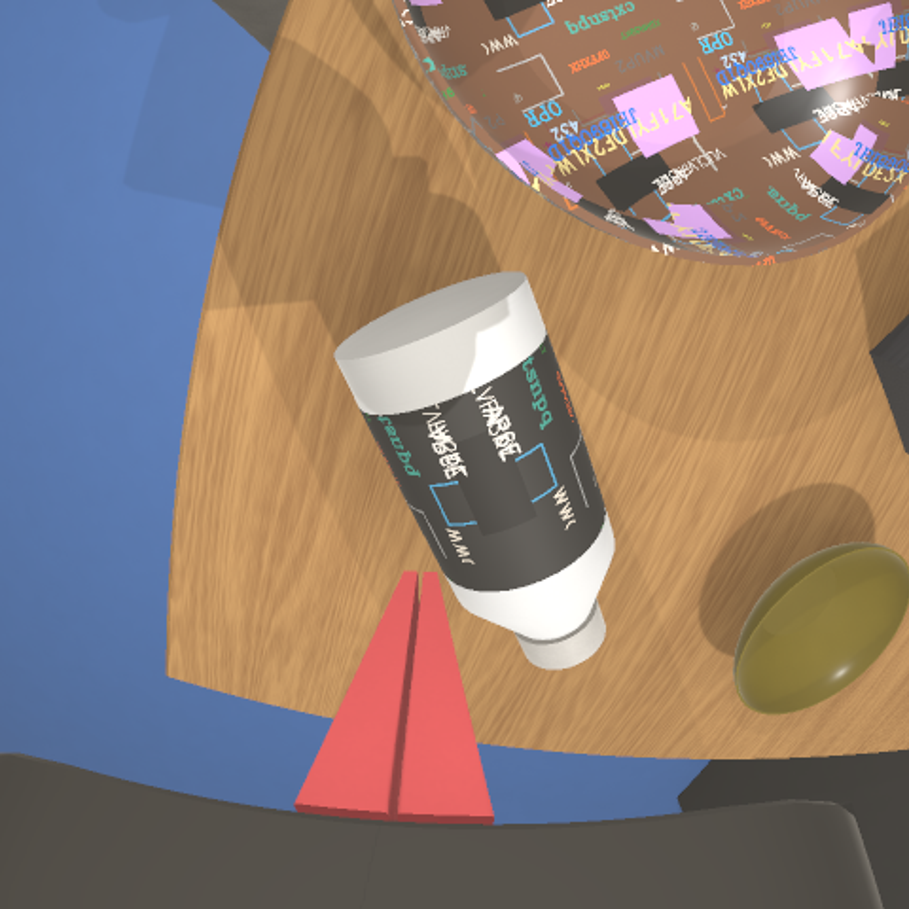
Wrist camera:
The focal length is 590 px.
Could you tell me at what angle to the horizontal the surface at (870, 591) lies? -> 43 deg.
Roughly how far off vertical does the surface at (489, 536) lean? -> 76 deg.
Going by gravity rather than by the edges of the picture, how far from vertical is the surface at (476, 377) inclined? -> 78 deg.
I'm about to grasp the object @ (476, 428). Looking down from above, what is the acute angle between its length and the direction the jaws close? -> 67 deg.
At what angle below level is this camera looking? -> 65 deg.
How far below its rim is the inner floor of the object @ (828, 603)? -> 28 millimeters.
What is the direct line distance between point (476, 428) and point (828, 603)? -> 214 millimeters.
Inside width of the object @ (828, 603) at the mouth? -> 91 millimeters.
